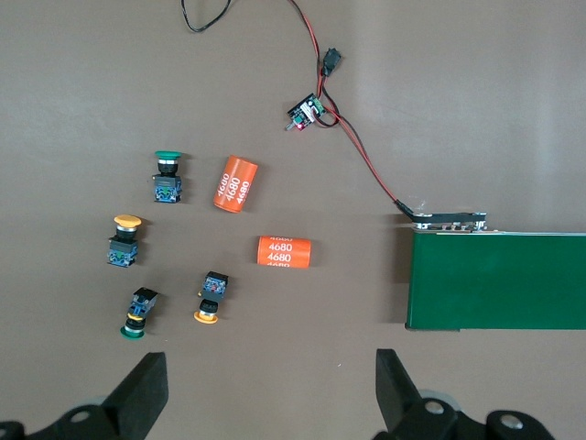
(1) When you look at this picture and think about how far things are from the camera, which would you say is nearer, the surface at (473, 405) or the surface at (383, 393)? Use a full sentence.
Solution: In this photo, of the surface at (473, 405) and the surface at (383, 393), the one closer to the camera is the surface at (383, 393).
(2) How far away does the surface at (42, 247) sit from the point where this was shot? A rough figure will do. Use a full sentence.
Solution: The surface at (42, 247) sits 581 mm from the camera.
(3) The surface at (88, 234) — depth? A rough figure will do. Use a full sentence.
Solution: In this image, the depth of the surface at (88, 234) is roughly 580 mm.
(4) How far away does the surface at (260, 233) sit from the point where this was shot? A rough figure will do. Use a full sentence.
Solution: The surface at (260, 233) is at a depth of 585 mm.
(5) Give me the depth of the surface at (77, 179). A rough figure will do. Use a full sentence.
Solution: The surface at (77, 179) sits 565 mm from the camera.
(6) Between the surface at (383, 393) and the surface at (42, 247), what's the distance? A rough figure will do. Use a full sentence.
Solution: distance from the surface at (383, 393) to the surface at (42, 247) is roughly 634 mm
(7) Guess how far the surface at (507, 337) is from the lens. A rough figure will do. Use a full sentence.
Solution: The surface at (507, 337) lies at roughly 620 mm from the camera.
